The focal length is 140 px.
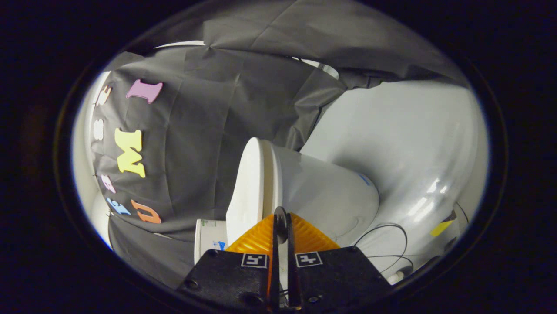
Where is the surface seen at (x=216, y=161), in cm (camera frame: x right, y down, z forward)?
(-47.8, 1.7, 93.2)

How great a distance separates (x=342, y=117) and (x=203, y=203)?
1238mm

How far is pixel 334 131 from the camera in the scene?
0.672 m

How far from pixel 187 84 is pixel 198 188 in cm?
88.5

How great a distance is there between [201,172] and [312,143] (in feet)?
2.707

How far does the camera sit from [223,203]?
1.090 m

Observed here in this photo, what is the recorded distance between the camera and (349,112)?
576 millimetres

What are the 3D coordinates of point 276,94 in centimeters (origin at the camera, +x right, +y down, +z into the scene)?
(-3.9, -48.0, 82.1)

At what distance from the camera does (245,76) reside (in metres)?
0.691

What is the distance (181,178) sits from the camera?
848mm

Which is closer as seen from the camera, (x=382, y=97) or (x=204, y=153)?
(x=382, y=97)

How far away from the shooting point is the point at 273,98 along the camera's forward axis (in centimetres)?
84.6

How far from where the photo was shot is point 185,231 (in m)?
1.012

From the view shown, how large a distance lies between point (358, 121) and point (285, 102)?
53.5 cm

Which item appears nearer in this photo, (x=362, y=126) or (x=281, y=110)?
(x=362, y=126)

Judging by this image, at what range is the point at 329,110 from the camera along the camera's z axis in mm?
740

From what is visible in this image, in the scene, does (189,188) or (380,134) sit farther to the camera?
(189,188)
